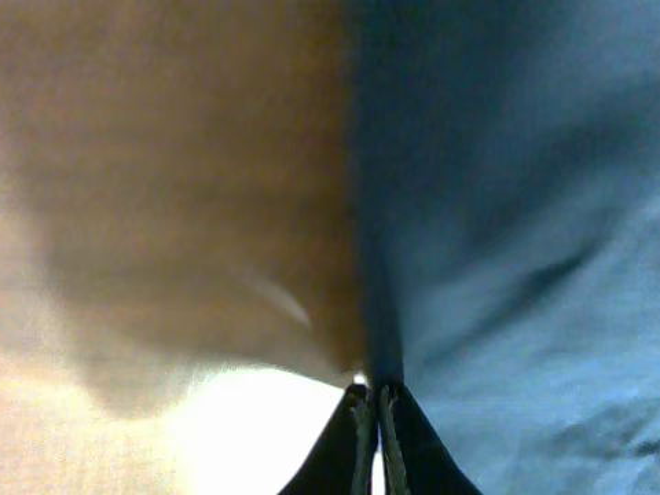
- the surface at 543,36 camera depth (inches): 2.7
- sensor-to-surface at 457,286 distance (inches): 3.4
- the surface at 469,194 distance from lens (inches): 3.1
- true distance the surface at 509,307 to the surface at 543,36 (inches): 2.0
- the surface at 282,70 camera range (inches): 2.9
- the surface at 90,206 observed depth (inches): 3.1
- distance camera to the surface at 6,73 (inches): 2.8
